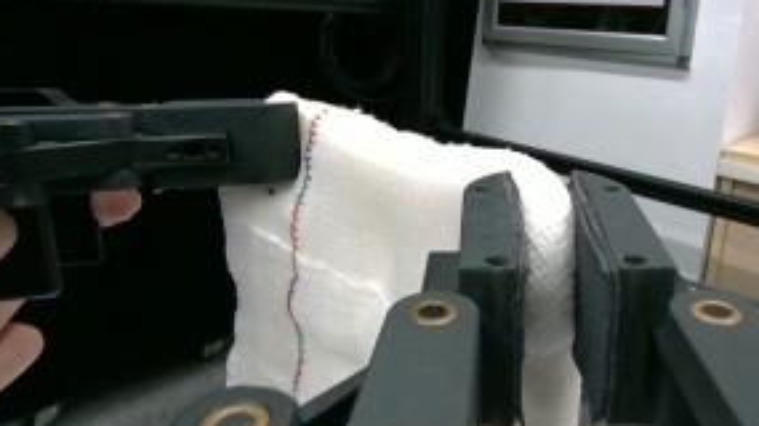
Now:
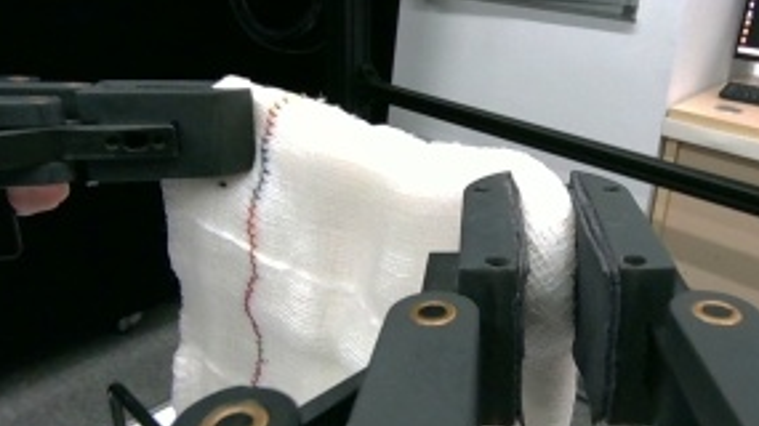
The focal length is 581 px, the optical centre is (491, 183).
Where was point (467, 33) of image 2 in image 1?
[530, 83]
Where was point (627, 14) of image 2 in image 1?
[681, 63]
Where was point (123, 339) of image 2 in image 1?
[207, 365]
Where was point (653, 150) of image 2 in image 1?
[709, 189]
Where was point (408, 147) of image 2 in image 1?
moved
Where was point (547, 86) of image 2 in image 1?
[605, 131]
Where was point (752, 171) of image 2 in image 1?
out of view
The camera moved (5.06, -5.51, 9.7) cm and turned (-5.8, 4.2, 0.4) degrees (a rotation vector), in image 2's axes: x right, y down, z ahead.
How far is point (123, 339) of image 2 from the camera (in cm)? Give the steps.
Same point in image 1: (207, 365)
Lens distortion: small
Corrected for the turn = (207, 365) rotated by (5.8, -4.2, -0.4) degrees = (162, 310)
Shift in x = 162 − 123 = 39 px
Pixels from centre = 162 − 491 = -329 px
Depth = (focal length × move right − pixels from centre × move ahead) ÷ shift = (581 × 5.06 − (-329) × 9.7) ÷ 39 = (2939.86 − (-3191.3)) ÷ 39 = 6131.16 ÷ 39 = 157.2 cm
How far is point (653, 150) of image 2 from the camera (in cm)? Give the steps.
Same point in image 1: (709, 189)
Lens distortion: small
Corrected for the turn = (709, 189) rotated by (5.8, -4.2, -0.4) degrees = (662, 129)
Shift in y = 129 − 150 = -21 px
Pixels from centre = 129 − 183 = -54 px
Depth = (focal length × move down − pixels from centre × move ahead) ÷ shift = (581 × (-5.51) − (-54) × 9.7) ÷ (-21) = (-3201.31 − (-523.8)) ÷ (-21) = -2677.51 ÷ (-21) = 127.5 cm
